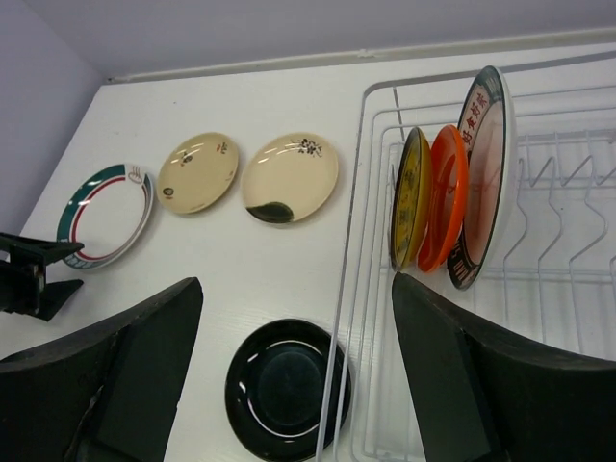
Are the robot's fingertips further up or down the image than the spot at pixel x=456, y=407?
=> Up.
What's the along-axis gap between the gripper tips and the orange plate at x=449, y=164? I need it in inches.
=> 7.2 inches.
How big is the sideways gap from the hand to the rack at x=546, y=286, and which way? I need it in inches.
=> 9.8 inches right.
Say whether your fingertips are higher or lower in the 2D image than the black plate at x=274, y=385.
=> Higher.
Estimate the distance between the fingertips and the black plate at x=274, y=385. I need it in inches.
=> 12.6 inches.
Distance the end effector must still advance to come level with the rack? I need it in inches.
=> 4.9 inches.
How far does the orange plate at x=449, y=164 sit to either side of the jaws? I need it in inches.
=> 5.2 inches right.
